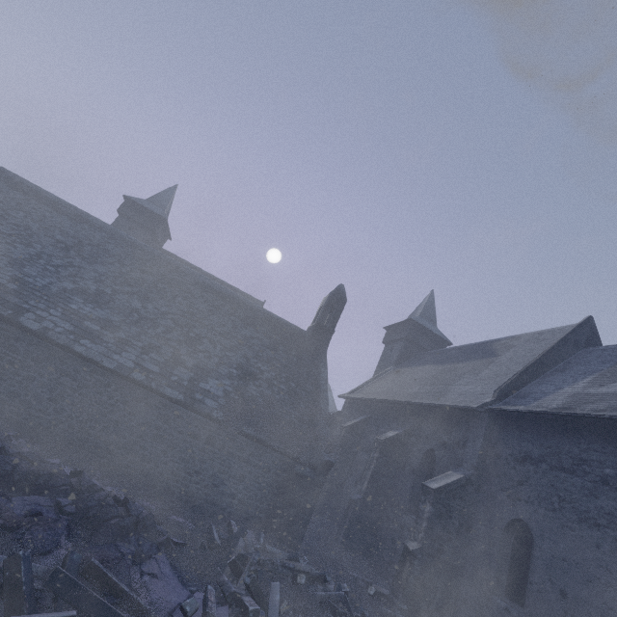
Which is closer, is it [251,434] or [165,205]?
[251,434]

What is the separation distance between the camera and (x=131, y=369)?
10.6 meters

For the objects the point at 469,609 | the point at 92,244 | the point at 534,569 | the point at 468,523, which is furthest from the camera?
the point at 92,244

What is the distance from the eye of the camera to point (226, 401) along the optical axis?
11.4 m

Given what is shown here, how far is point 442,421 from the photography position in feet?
43.1

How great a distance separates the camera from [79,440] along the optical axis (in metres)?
9.73

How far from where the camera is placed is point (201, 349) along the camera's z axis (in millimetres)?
13258

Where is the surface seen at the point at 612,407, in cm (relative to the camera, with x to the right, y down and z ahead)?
(820, 266, 831)

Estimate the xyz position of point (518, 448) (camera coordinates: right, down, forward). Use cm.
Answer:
(677, 453, 996)

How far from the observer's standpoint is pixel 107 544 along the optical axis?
19.0 feet

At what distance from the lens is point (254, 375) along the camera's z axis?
1366 centimetres

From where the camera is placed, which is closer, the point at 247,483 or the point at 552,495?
the point at 552,495

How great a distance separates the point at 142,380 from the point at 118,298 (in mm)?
4609

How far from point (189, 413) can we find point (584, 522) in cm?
1151

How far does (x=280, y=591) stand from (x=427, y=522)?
5025 millimetres

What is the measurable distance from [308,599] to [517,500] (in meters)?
6.60

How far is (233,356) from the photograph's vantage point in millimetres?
13969

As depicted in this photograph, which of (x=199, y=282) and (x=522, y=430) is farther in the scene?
(x=199, y=282)

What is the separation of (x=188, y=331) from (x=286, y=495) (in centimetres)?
777

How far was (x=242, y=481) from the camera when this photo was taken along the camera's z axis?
10.7m

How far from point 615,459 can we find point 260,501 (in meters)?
10.2

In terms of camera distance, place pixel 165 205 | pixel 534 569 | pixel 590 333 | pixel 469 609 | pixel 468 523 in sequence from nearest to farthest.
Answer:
pixel 534 569 → pixel 469 609 → pixel 468 523 → pixel 590 333 → pixel 165 205

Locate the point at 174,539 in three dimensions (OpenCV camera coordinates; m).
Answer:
(-3.05, 5.24, 7.01)
